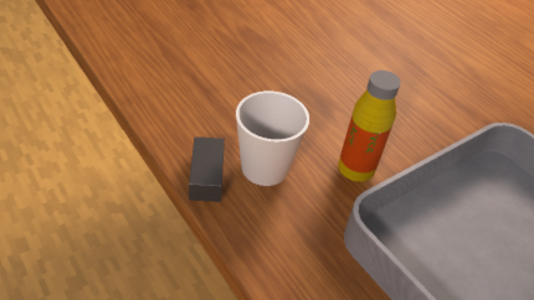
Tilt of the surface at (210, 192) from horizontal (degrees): 90
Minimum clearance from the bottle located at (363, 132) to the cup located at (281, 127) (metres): 0.047
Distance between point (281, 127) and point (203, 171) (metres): 0.103
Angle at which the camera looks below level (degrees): 46
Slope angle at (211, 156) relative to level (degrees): 0
